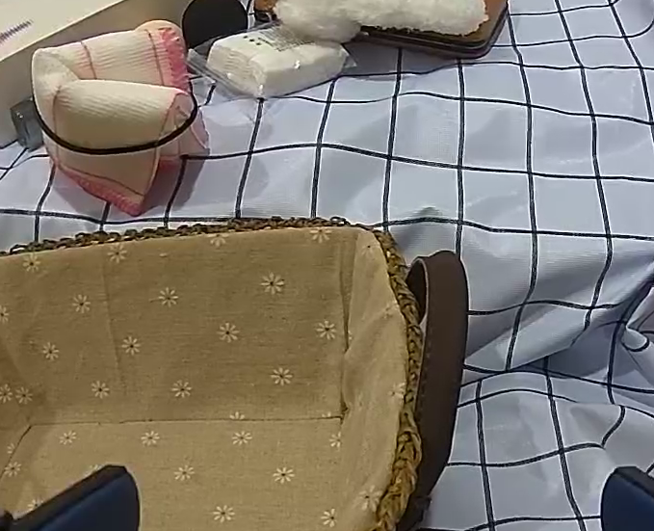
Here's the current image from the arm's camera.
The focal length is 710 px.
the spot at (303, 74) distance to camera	0.371 m
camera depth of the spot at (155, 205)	0.338 m
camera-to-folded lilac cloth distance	folded lilac cloth not visible
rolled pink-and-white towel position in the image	(117, 110)
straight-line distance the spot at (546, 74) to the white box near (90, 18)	0.255 m
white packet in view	yes
